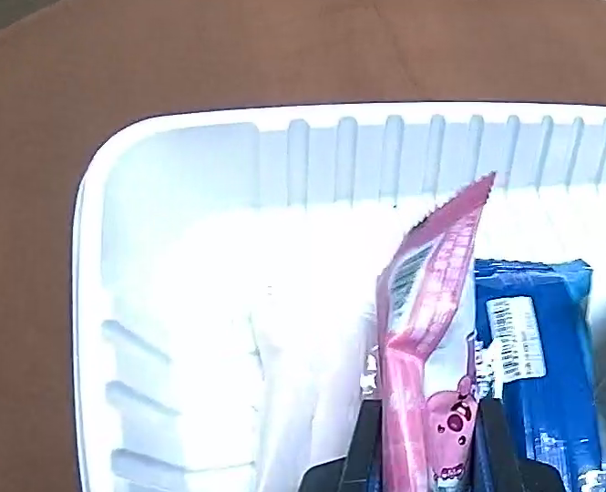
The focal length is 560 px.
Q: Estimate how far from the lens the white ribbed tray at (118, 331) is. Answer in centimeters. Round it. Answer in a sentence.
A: The white ribbed tray at (118, 331) is at a depth of 15 centimetres.
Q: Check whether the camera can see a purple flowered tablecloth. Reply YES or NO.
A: NO
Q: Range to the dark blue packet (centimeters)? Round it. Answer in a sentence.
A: The distance between the lens and the dark blue packet is 12 centimetres.
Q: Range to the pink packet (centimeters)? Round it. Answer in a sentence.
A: The estimated depth of the pink packet from the camera is 11 centimetres.
